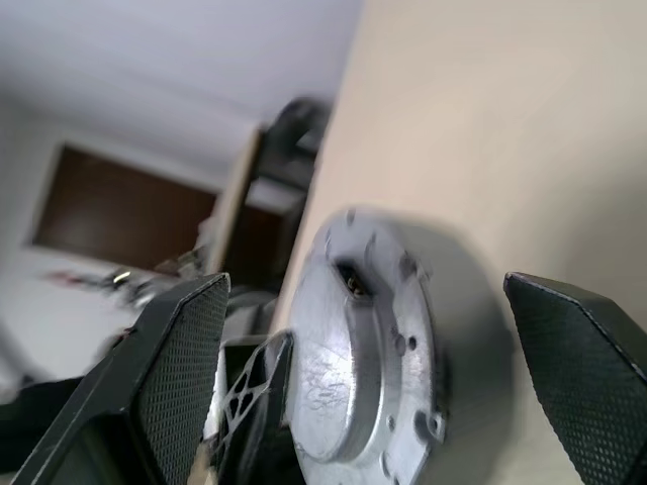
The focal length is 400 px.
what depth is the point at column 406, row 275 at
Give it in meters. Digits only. 0.081
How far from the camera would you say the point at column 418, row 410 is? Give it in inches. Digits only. 2.9
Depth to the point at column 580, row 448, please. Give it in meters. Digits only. 0.071
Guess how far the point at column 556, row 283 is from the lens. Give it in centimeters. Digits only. 8.5
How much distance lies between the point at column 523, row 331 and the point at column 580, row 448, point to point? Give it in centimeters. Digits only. 2.3
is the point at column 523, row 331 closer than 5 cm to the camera no
